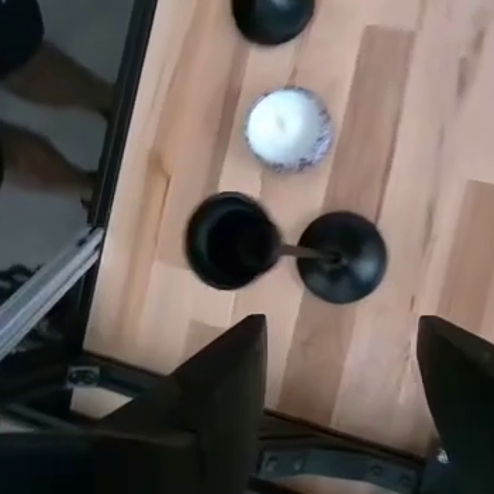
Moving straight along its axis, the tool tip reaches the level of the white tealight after 9.6 inches.
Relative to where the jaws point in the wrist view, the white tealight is 1.0 inches up.
